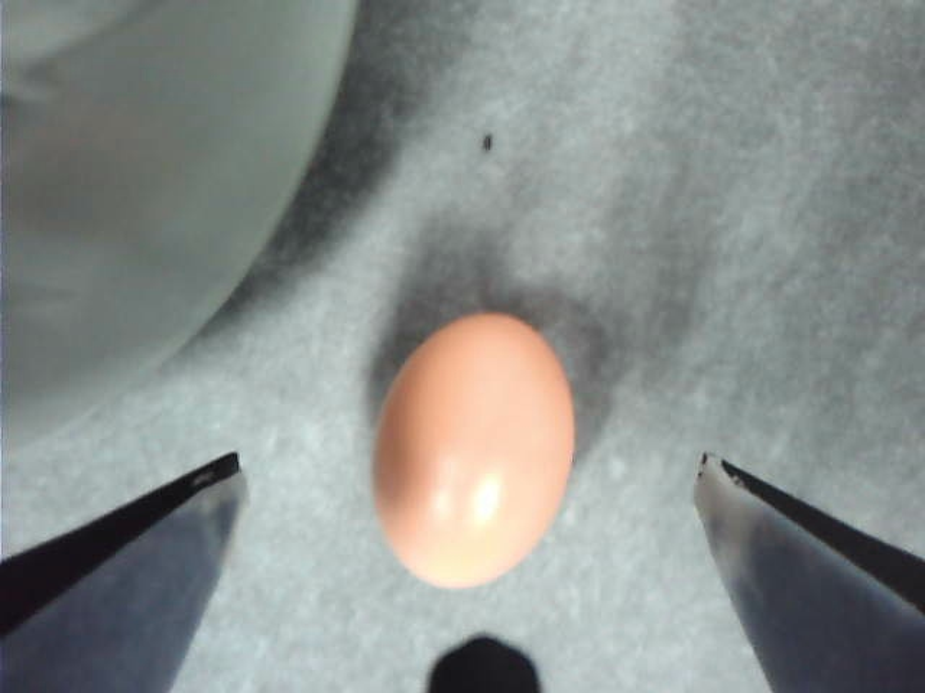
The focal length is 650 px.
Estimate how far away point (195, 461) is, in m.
0.177
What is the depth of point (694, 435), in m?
0.159
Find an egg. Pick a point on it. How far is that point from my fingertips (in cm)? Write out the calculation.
Where the fingertips would meet: at (473, 469), depth ≈ 13.4 cm
Egg: at (477, 419), depth ≈ 13.1 cm
Forward = object depth − fingertip depth = 13.1 − 13.4 = -0.3 cm
Right of the fingertips ≈ 0.1 cm
Down from the fingertips ≈ -1.1 cm
Total distance = √(forward² + right² + down²) = √((-0.3)² + 0.1² + (-1.1)²) = 1.1 cm
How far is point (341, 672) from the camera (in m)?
0.175
